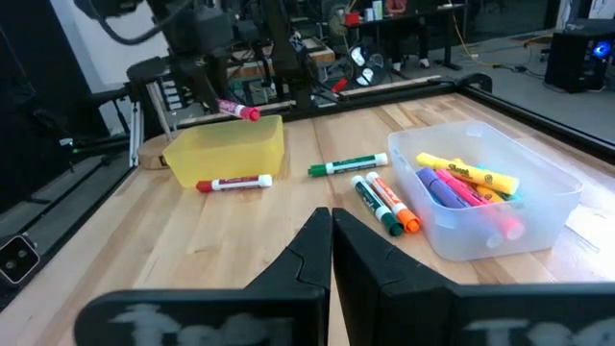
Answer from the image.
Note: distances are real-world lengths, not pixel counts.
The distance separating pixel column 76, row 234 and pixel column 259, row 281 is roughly 0.50 m.
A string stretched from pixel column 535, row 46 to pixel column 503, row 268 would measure 5.12 m.
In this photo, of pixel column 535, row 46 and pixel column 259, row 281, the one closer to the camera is pixel column 259, row 281.
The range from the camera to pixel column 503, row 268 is 0.28 m.
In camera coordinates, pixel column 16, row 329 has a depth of 0.30 m.
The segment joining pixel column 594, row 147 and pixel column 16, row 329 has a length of 0.70 m.
